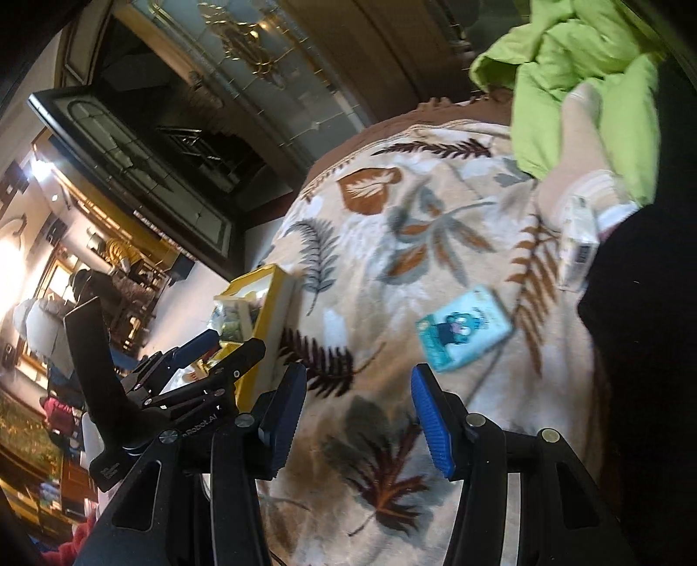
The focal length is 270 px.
Estimate the real-world distance between the surface at 283,438 and the surface at 516,119.
=> The estimated distance from the surface at 516,119 to the surface at 283,438 is 43.1 cm.
Estimate the camera's range to the surface at 283,438.
=> The range from the camera to the surface at 283,438 is 7.8 cm.
In this picture, how far from the camera is the surface at 217,293?
=> Looking through the camera, the surface at 217,293 is about 162.1 cm away.
